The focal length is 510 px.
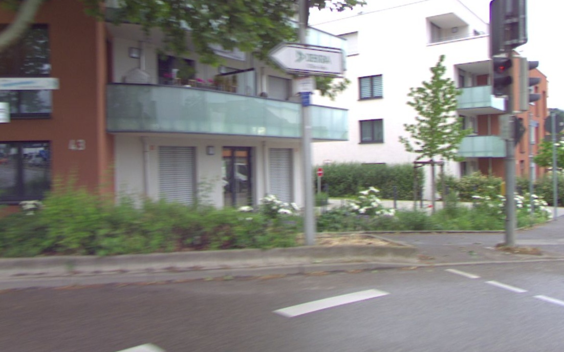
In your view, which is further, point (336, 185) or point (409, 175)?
point (336, 185)

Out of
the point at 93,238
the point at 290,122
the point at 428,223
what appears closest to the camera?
the point at 93,238

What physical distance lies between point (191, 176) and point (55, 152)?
19.2 feet

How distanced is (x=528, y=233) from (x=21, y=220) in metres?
9.33

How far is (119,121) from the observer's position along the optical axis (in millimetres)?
13123

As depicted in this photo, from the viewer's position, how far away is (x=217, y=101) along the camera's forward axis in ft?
49.5

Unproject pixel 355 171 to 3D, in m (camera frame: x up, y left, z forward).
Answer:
(0.29, -4.51, 32.40)

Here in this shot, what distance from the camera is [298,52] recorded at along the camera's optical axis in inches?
287

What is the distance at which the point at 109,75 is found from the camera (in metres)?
14.4

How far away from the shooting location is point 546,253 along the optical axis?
8.53m

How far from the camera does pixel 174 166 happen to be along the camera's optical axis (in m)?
16.7

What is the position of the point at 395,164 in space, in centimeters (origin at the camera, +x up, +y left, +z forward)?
(77, -724, 3424)

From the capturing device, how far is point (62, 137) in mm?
12146

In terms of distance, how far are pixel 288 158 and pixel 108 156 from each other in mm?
10018

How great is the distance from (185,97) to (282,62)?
25.2ft

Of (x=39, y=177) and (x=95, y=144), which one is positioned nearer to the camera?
(x=95, y=144)

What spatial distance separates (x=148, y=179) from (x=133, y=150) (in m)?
0.98

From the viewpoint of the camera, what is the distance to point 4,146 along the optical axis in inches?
535

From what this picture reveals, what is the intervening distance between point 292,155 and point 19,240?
1634 cm

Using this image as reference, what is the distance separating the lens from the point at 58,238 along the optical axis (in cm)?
659

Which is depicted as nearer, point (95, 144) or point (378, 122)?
point (95, 144)

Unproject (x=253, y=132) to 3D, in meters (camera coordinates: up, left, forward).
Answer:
(1.37, 0.97, 16.63)

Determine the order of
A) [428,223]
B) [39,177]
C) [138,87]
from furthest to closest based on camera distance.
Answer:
[39,177]
[138,87]
[428,223]
